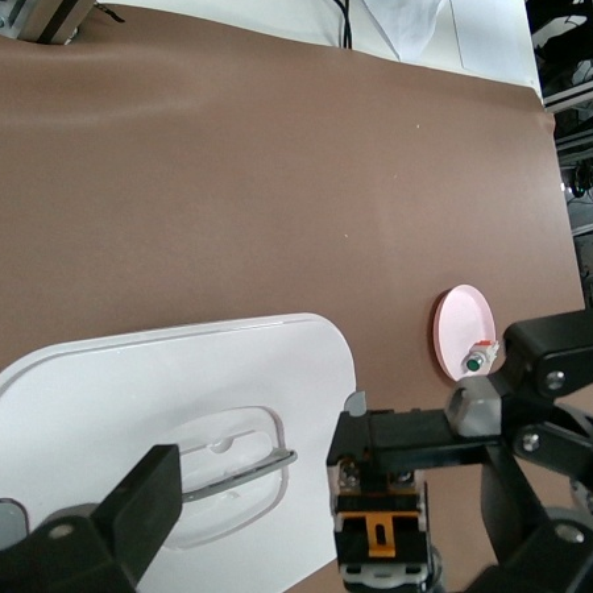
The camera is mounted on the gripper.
Prompt: How far up or down in the gripper frame must the TCP shift to be aligned with the switch near (385, 521)?
Response: 11 mm down

Prompt: How far do I shift left or right to line up with the switch near (385, 521)?
Response: 17 mm right

